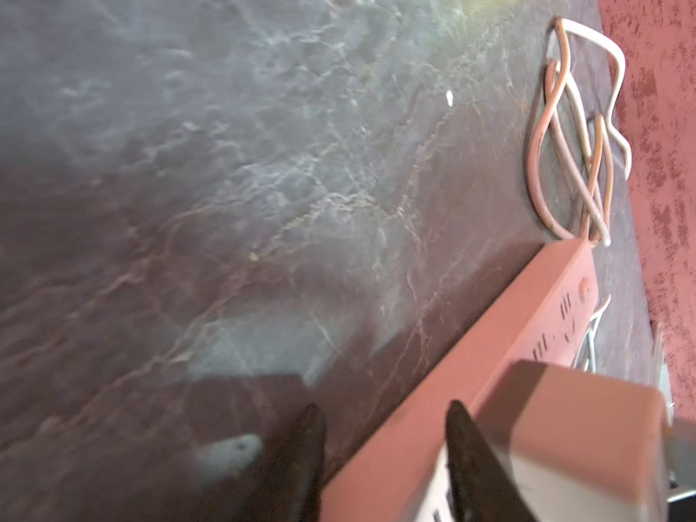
The gripper tips — how far from the pink power strip seen at 385,489? (in millimetres)
-> 16 millimetres
